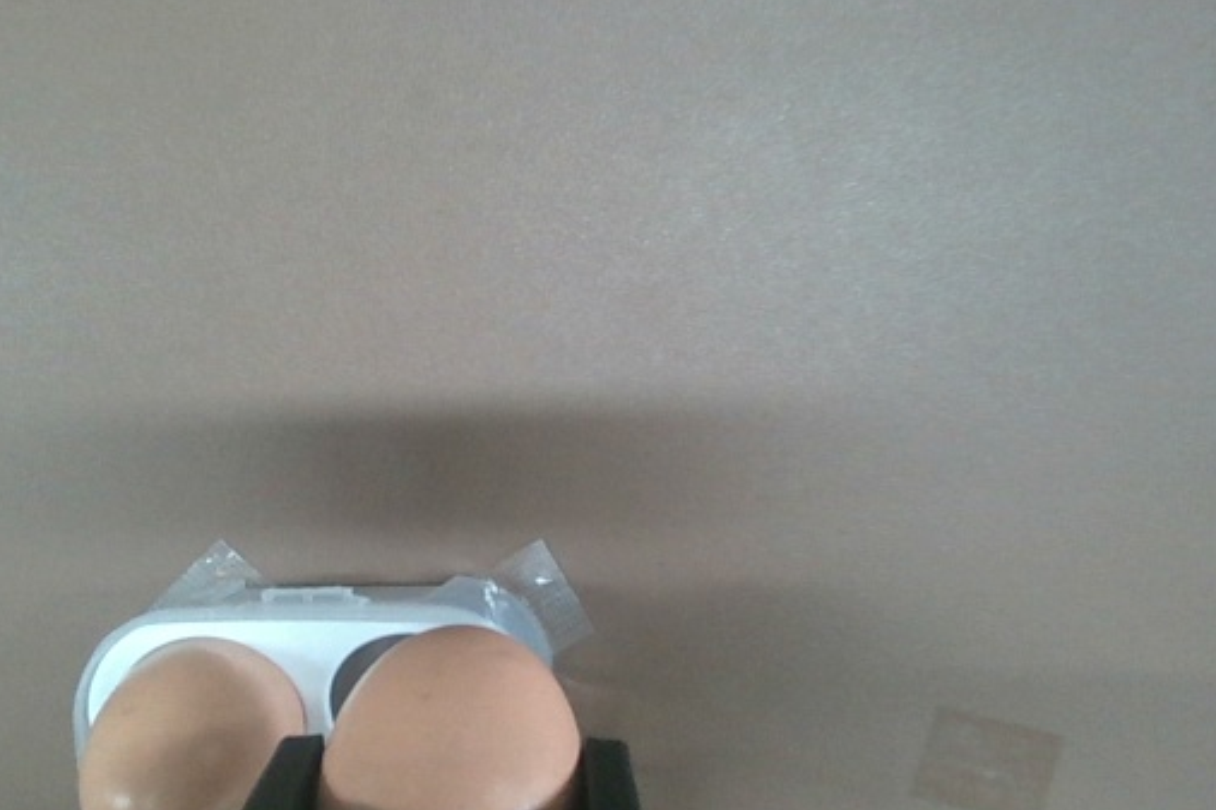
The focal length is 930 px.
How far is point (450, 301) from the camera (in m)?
0.216
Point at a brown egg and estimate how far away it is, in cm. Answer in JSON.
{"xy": [448, 801], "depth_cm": 13.1}
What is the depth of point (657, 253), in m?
0.209
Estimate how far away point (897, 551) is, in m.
0.211
